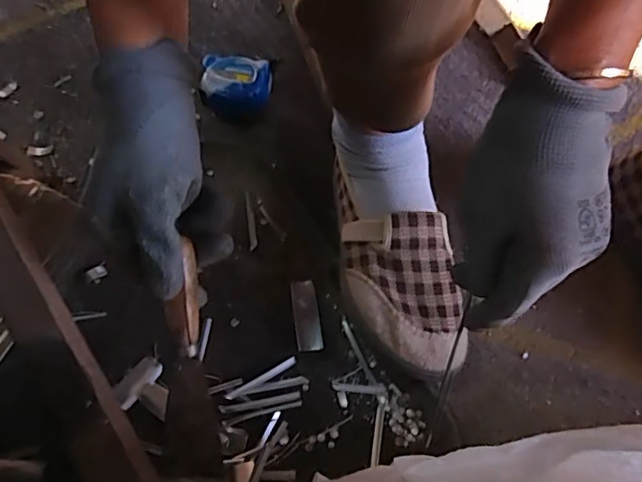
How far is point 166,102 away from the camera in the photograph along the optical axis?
334mm

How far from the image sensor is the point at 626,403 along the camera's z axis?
452 mm

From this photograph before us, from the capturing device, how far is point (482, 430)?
44.8 cm

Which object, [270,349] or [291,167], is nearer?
[270,349]

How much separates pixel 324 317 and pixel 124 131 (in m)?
0.235

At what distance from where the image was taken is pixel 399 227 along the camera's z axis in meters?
0.441

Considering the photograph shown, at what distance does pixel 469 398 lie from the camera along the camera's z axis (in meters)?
0.460

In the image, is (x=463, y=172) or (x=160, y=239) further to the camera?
(x=463, y=172)

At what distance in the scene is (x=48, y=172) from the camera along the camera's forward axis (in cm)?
57.3

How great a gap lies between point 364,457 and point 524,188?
0.848 feet

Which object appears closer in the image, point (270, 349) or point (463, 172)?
point (270, 349)

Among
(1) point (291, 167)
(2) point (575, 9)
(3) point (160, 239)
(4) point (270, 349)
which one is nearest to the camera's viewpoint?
(2) point (575, 9)

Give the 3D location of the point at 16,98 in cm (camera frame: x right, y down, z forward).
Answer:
(-32.4, -14.9, 61.9)

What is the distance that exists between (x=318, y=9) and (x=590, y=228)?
0.586 feet

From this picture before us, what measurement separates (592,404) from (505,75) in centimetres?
37.1

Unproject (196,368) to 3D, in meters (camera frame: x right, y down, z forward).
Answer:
(-0.085, 0.089, 0.381)

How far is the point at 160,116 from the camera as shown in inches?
12.95

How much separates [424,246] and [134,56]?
24.5 centimetres

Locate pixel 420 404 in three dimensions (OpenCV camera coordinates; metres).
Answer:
(0.082, 0.135, 0.444)

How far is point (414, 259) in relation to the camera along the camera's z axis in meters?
0.441

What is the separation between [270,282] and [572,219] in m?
0.288

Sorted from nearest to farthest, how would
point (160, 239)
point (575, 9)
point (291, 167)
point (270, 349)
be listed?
1. point (575, 9)
2. point (160, 239)
3. point (270, 349)
4. point (291, 167)

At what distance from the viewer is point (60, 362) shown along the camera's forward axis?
1.205ft
